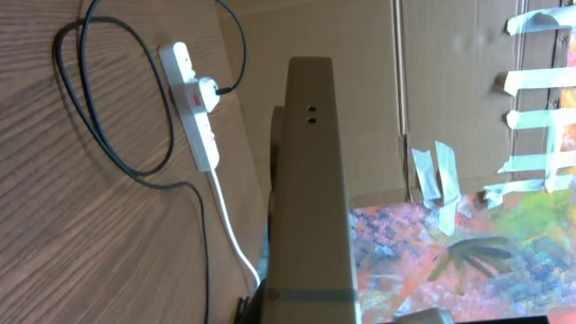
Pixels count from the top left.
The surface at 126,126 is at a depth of 40.5 cm.
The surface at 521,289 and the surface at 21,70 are 151.7 cm apart.
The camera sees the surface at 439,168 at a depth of 102.9 cm.
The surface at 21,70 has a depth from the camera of 27.7 cm.
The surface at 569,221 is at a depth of 109.0 cm.
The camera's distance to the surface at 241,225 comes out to 79.2 cm.
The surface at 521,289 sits 120.7 cm from the camera.
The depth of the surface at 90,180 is 33.2 cm.
